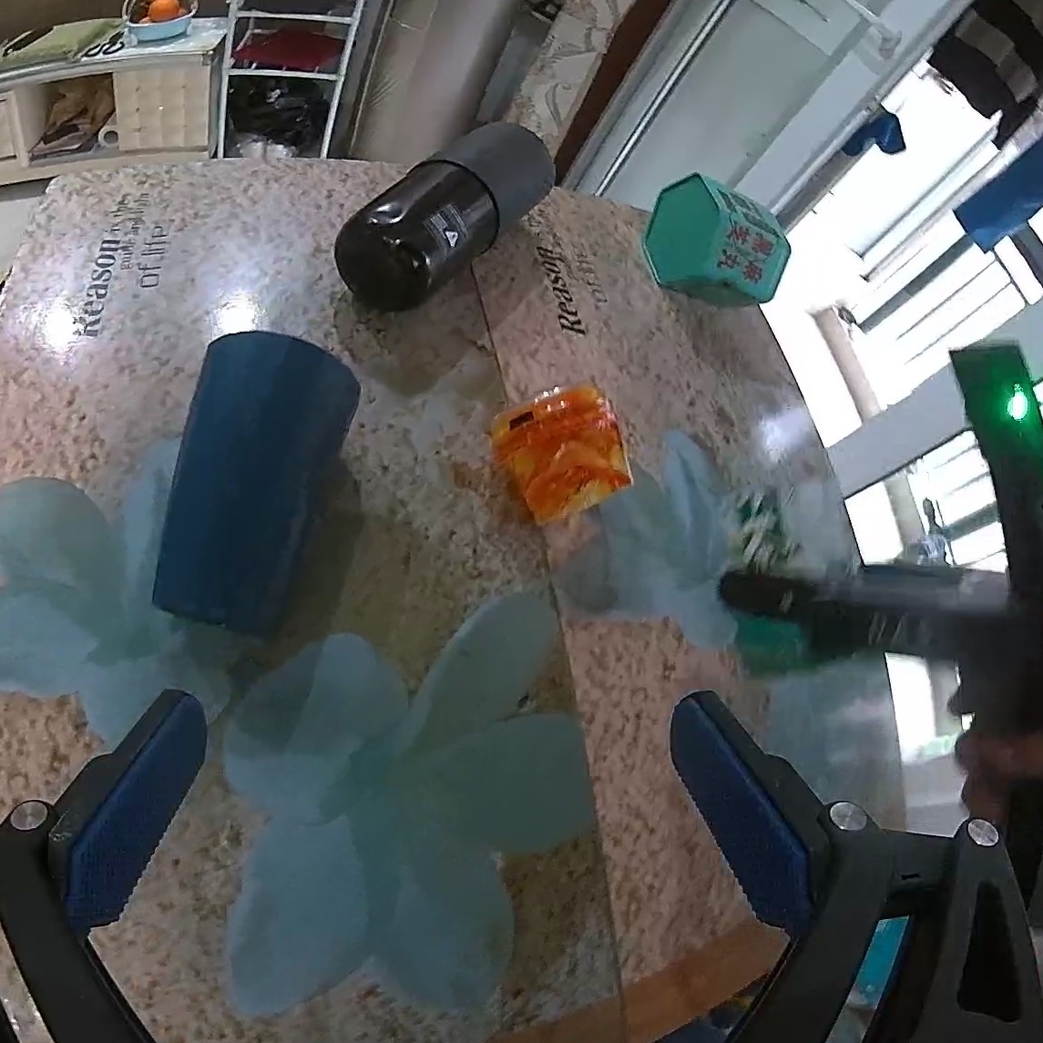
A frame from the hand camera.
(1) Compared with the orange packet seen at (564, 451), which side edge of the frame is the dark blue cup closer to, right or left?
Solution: Left.
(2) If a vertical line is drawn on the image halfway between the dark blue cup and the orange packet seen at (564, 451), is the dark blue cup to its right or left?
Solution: Left.
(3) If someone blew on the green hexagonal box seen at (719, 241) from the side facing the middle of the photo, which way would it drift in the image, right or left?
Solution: Right.
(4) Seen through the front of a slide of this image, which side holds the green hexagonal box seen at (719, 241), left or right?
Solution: Right.
